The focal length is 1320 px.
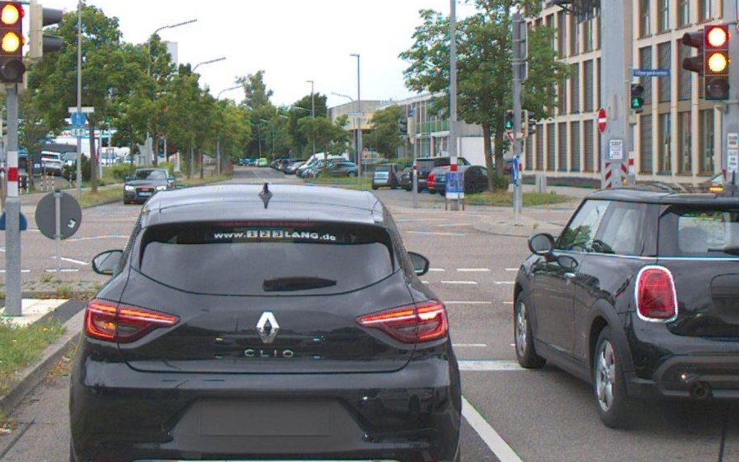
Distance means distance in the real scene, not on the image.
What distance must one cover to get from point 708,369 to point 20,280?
42.0 feet

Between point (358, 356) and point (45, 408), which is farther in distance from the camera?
point (45, 408)

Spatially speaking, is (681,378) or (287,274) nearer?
(287,274)

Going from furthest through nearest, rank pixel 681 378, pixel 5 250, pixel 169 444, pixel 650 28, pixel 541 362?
1. pixel 650 28
2. pixel 5 250
3. pixel 541 362
4. pixel 681 378
5. pixel 169 444

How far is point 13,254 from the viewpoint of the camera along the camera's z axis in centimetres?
2301

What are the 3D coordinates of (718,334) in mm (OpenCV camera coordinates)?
(2012, 569, 7825)

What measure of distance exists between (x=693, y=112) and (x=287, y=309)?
6298 cm

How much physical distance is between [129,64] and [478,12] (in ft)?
51.8

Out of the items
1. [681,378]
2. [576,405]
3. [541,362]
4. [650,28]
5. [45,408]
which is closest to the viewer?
[681,378]

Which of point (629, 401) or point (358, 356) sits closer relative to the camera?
point (358, 356)

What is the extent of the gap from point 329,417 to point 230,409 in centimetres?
40

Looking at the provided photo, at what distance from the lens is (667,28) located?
69747 mm

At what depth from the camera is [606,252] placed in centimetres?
876

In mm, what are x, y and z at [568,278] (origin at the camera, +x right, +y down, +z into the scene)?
(1405, 318, 9528)

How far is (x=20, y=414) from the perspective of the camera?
8137 mm

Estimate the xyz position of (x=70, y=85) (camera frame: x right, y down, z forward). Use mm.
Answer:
(-12317, -5702, 53709)

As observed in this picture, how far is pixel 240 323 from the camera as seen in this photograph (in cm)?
532

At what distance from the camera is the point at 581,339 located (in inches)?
309

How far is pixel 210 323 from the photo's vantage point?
17.4 ft

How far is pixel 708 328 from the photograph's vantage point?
781 centimetres

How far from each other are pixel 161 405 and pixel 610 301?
3535 millimetres

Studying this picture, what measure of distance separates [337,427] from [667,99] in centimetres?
6657

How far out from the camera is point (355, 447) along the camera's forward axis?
17.6ft
